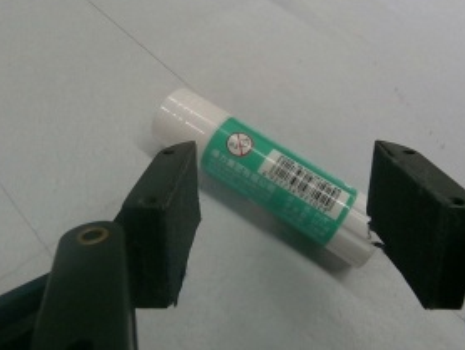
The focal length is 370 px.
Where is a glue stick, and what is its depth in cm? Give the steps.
Location: (261, 169)
Edge pixels: (161, 104), (368, 236)
Size in pixels = sqrt((368 - 161)^2 + (236 - 104)^2) = 246 px
Physical size: about 9.3 cm
Depth = focal length * physical size / size in pixels = 370 * 9.3 / 246 = 14.0 cm
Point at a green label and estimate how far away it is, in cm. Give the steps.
Location: (308, 196)
Edge pixels: (213, 138), (342, 219)
Size in pixels = sqrt((342 - 213)^2 + (219 - 138)^2) = 152 px
Physical size: about 5.6 cm
Depth = focal length * physical size / size in pixels = 370 * 5.6 / 152 = 13.6 cm
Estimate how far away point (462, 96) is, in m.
0.208
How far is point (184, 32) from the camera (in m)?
0.210
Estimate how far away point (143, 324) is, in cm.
12.1
